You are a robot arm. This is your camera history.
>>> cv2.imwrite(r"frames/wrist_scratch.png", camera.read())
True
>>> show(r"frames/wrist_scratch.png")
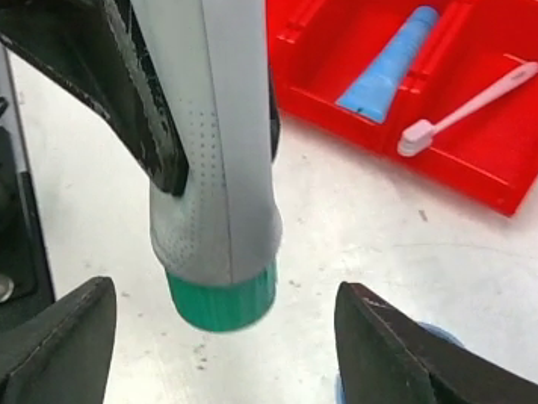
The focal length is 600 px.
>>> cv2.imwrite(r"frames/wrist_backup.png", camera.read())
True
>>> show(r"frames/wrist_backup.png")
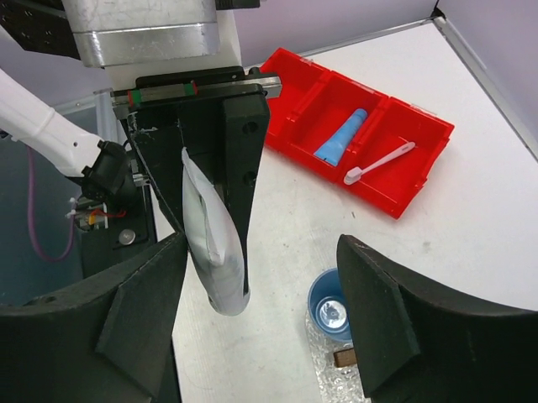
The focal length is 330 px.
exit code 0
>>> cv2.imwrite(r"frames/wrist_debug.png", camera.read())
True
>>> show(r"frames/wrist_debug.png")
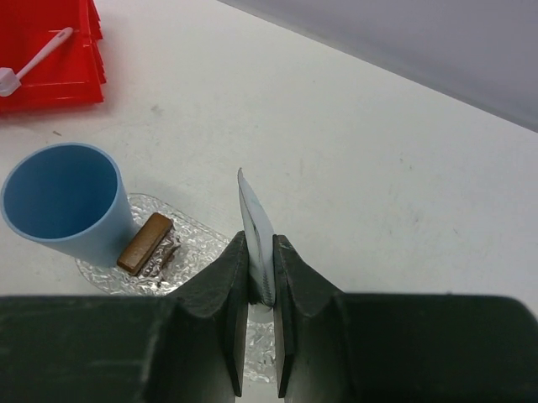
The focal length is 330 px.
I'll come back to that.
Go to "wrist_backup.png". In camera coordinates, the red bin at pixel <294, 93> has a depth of sixty-nine centimetres.
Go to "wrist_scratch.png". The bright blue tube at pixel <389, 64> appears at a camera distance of fifty-six centimetres.
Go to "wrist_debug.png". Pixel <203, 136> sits forty-five centimetres from the camera.
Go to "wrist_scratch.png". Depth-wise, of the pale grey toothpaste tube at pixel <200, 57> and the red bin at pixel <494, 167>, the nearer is the pale grey toothpaste tube.
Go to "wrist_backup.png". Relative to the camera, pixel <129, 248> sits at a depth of fifty-eight centimetres.
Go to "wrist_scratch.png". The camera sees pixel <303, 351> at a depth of fifty centimetres.
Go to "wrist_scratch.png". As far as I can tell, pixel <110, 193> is fifty-nine centimetres from the camera.
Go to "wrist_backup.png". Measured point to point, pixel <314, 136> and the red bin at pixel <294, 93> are eleven centimetres apart.
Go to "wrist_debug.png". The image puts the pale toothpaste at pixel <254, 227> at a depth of twelve centimetres.
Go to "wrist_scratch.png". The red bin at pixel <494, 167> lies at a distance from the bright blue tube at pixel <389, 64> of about thirteen centimetres.
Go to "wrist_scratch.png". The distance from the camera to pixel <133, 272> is fifty-five centimetres.
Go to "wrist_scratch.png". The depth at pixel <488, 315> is fifty centimetres.
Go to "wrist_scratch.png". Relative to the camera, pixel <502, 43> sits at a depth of fifty-eight centimetres.
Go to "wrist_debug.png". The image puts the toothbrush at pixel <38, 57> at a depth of forty-three centimetres.
